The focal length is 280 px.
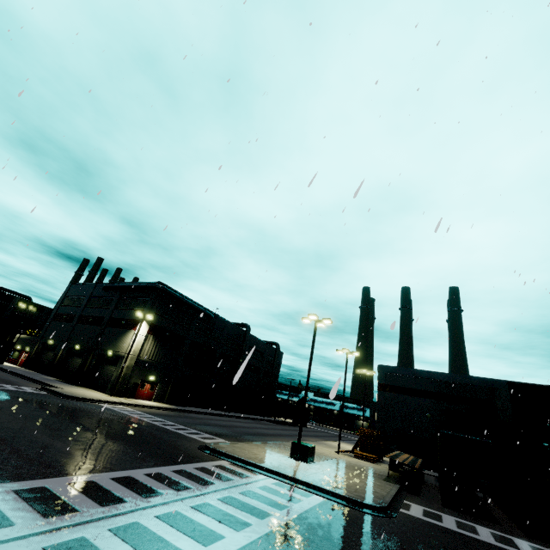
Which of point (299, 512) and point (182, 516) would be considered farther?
point (299, 512)

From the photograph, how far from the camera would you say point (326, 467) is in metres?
18.4

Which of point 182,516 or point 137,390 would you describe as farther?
point 137,390

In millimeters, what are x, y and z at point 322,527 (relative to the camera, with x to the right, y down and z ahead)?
(1611, 8520, 9289)

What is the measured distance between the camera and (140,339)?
1389 inches

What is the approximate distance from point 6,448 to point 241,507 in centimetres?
873

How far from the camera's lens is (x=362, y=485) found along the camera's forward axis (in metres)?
15.6

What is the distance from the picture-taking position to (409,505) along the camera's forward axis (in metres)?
14.6

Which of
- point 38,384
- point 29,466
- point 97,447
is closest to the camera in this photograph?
point 29,466

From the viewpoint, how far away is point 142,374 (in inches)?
1401

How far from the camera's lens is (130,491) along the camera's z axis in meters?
8.63

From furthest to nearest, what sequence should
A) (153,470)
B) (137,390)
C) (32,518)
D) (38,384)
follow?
(137,390), (38,384), (153,470), (32,518)

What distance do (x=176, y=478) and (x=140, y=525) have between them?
4310 millimetres

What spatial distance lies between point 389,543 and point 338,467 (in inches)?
454

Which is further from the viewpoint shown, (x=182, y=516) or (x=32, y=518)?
(x=182, y=516)

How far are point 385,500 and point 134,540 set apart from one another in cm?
1212

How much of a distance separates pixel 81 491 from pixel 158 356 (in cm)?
3199

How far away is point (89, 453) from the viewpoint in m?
11.4

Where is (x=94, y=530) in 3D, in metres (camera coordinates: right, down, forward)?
(-4.10, 5.80, 6.23)

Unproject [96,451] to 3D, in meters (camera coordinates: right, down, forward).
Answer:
(-7.66, 7.59, 11.82)

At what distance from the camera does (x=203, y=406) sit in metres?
44.7

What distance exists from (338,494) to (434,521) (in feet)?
15.6

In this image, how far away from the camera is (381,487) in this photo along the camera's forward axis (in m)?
16.1
